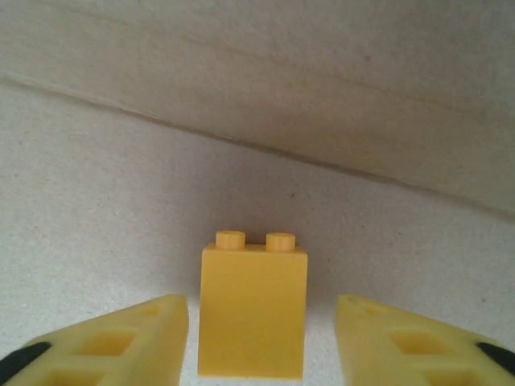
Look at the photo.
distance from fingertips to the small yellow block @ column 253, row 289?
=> 8 mm.
